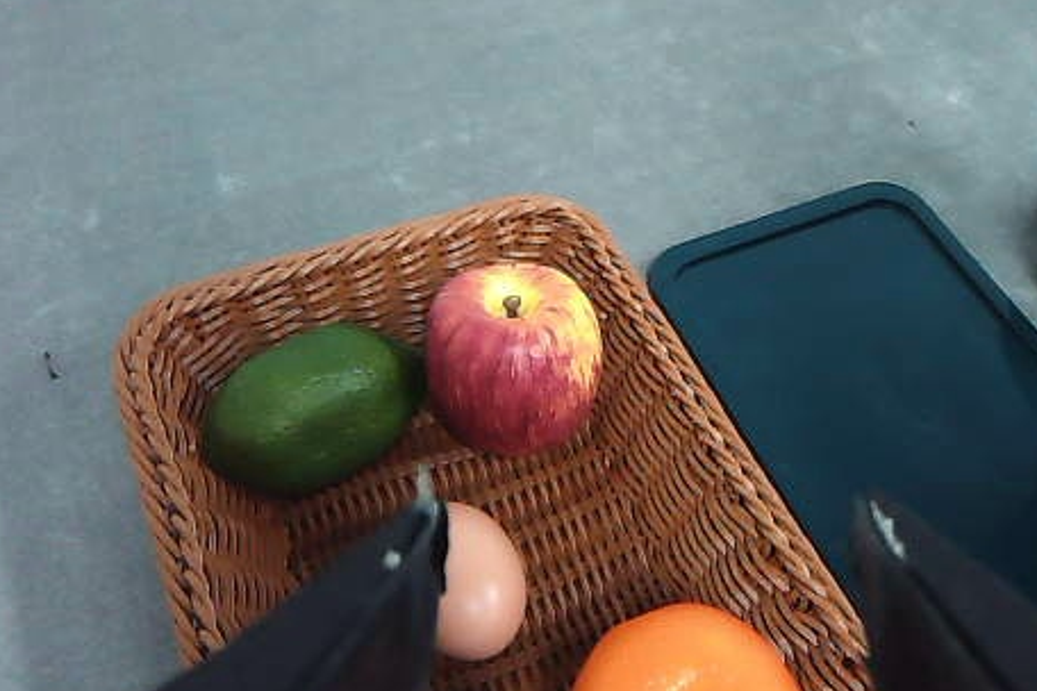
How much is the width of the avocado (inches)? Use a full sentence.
The span of the avocado from edge to edge is 2.3 inches.
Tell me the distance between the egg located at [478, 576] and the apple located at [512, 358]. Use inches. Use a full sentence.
The straight-line distance between the egg and the apple is 3.1 inches.
